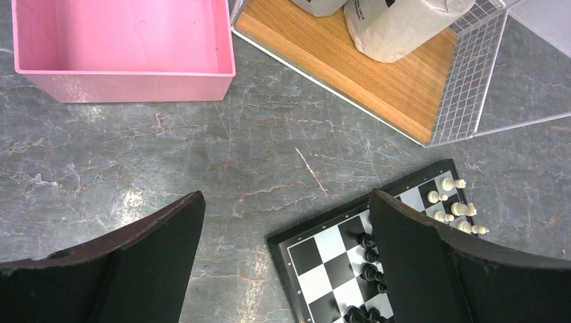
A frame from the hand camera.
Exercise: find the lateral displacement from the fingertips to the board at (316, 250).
3.0 centimeters right

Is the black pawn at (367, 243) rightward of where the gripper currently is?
Yes

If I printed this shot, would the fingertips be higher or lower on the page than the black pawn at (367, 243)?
Higher

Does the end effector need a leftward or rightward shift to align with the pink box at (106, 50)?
Left

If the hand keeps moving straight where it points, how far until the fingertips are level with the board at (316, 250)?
4.7 centimeters

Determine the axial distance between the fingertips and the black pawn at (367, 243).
5.9 centimeters

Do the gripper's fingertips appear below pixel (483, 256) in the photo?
No

